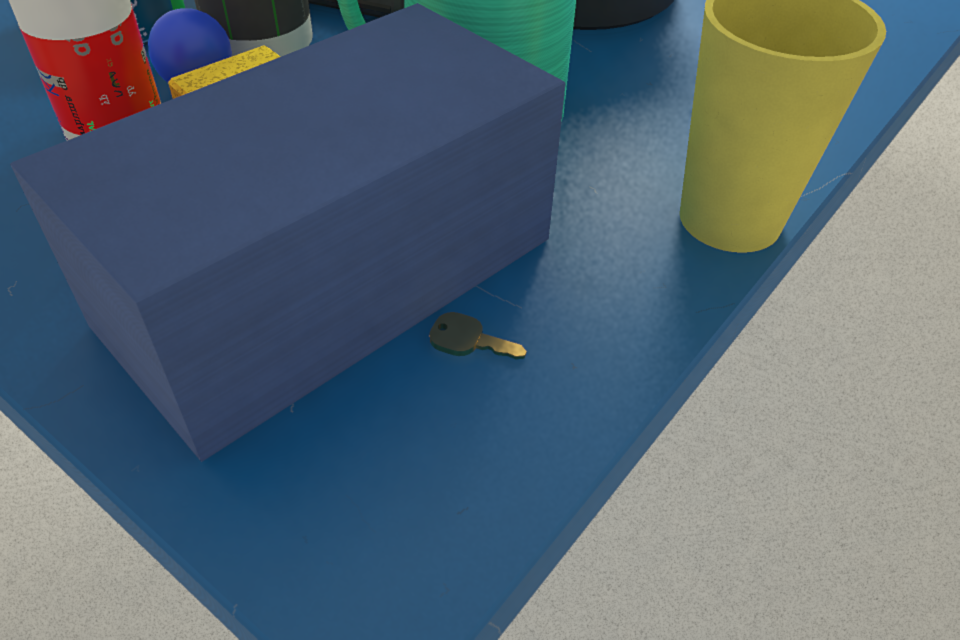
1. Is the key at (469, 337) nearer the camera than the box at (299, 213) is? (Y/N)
N
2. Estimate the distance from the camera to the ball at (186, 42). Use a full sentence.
The ball at (186, 42) has a depth from the camera of 41.9 cm.
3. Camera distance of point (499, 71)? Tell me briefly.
The distance from the camera to point (499, 71) is 31.5 cm.
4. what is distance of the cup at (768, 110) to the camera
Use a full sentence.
The estimated depth of the cup at (768, 110) from the camera is 30.7 cm.
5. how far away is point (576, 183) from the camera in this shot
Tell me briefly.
Along the camera's viewing axis, point (576, 183) is 40.1 cm out.
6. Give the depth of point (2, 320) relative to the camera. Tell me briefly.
Point (2, 320) is at a depth of 33.0 cm.
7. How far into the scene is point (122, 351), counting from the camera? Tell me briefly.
The depth of point (122, 351) is 29.3 cm.
